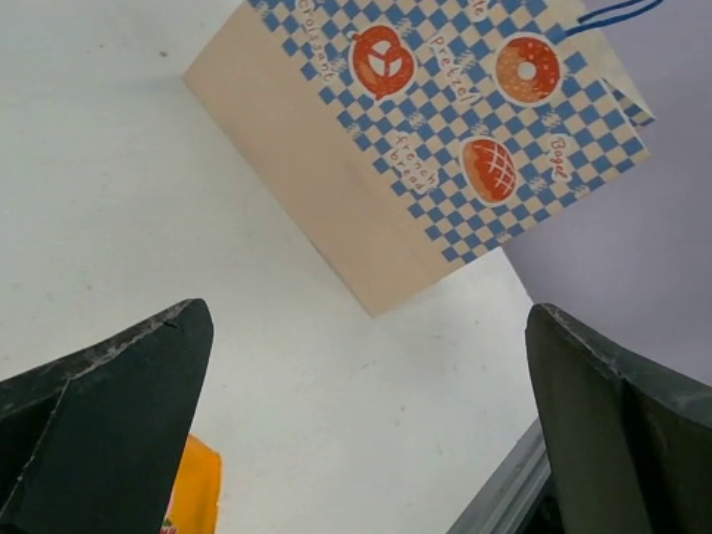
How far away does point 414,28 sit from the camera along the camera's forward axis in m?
0.41

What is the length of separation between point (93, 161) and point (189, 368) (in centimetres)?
33.0

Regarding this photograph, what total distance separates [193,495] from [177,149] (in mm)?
284

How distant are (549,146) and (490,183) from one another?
52mm

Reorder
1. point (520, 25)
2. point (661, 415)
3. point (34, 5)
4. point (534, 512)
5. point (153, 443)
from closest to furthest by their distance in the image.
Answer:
point (661, 415) < point (153, 443) < point (520, 25) < point (34, 5) < point (534, 512)

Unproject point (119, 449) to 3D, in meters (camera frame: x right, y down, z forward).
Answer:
(-0.042, 0.032, 0.105)

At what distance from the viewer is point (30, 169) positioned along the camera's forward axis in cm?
38.3

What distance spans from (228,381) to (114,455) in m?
0.32

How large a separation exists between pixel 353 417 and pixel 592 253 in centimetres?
46.0

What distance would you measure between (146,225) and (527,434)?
45.6 cm

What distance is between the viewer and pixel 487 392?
61.8 centimetres

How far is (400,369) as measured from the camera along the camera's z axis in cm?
54.2

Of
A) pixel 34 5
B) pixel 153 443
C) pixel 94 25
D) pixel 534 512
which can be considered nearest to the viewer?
pixel 153 443

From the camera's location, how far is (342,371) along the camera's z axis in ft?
1.61

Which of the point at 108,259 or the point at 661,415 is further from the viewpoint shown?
the point at 108,259

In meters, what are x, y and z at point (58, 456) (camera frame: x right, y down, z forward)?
(-0.043, 0.027, 0.086)

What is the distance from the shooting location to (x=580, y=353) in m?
0.10

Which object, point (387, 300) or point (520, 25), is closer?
point (520, 25)

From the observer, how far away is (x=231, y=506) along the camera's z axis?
0.38m

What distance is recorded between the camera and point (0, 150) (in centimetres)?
37.5

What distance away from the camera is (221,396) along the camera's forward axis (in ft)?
1.34

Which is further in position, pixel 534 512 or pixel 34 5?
pixel 534 512

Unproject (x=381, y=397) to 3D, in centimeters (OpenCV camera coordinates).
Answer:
(2.3, 11.4, 51.0)
